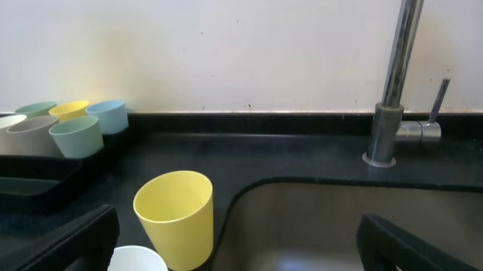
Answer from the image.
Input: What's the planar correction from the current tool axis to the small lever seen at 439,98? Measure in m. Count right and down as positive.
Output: (+0.27, +0.04)
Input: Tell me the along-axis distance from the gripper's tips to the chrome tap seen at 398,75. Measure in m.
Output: 0.27
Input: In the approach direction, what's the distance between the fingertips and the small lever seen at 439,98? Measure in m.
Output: 0.25
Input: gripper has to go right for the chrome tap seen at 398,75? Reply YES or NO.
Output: YES
